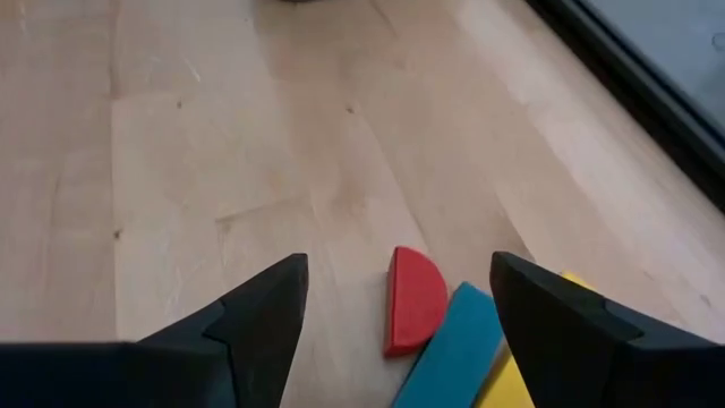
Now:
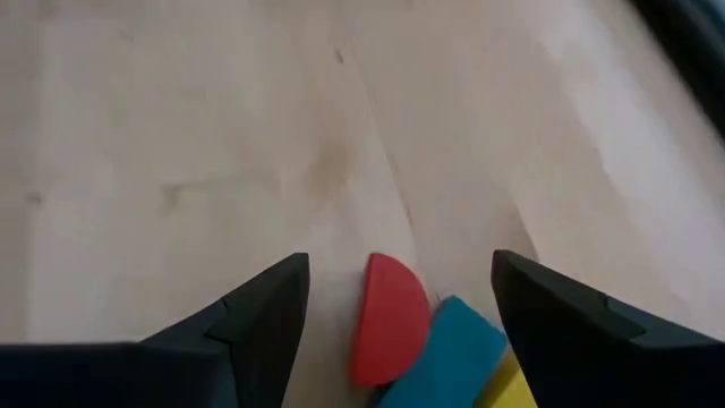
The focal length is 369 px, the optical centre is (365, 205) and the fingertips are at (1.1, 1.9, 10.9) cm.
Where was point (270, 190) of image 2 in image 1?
[302, 213]
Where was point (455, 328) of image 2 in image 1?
[468, 303]
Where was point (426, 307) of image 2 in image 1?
[443, 281]
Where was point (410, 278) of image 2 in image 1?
[429, 264]
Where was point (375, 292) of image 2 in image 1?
[402, 276]
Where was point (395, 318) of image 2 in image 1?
[419, 290]
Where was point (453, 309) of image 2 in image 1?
[465, 292]
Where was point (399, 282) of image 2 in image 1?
[420, 267]
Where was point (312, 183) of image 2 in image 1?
[336, 205]
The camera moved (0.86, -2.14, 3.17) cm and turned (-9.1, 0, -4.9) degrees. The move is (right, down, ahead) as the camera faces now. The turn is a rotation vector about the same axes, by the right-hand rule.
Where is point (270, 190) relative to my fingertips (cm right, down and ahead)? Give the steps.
Match in image 1: (302, 213)
Lens distortion: small
Without the rotation = (302, 213) rotated by (9.1, 0, 4.9) degrees = (303, 149)
Shift in y = 149 - 190 = -41 px
Pixels from centre = 149 - 205 = -56 px
Depth = (focal length * move down - pixels from centre * move ahead) / shift = (369 * (-2.14) - (-56) * 3.17) / (-41) = (-789.66 - (-177.52)) / (-41) = -612.14 / (-41) = 14.9 cm
Right of the camera = (x - centre x) * depth / focal length = (270 - 365) * 14.9 / 369 = -3.8 cm
Down from the camera = (y - centre y) * depth / focal length = (190 - 205) * 14.9 / 369 = -0.6 cm
From the fingertips = (right, down, depth) - fingertips = (-3.8, -0.6, 14.9) - (1.1, 1.9, 10.9) = (-4.9, -2.5, 4.0) cm
Would the fingertips close on that exact spot? no
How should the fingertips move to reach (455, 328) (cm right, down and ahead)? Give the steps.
Match in image 1: (468, 303)
Lens distortion: small
Without the rotation = (468, 303) rotated by (9.1, 0, 4.9) degrees = (459, 250)
Shift in y = 250 - 328 = -78 px
Pixels from centre = 250 - 205 = 45 px
Depth = (focal length * move down - pixels from centre * move ahead) / shift = (369 * (-2.14) - 45 * 3.17) / (-78) = (-789.66 - 142.65) / (-78) = -932.31 / (-78) = 12.0 cm
Right of the camera = (x - centre x) * depth / focal length = (455 - 365) * 12.0 / 369 = 2.9 cm
Down from the camera = (y - centre y) * depth / focal length = (328 - 205) * 12.0 / 369 = 4.0 cm
From the fingertips = (right, down, depth) - fingertips = (2.9, 4.0, 12.0) - (1.1, 1.9, 10.9) = (1.8, 2.1, 1.1) cm
Would the fingertips close on that exact spot? no
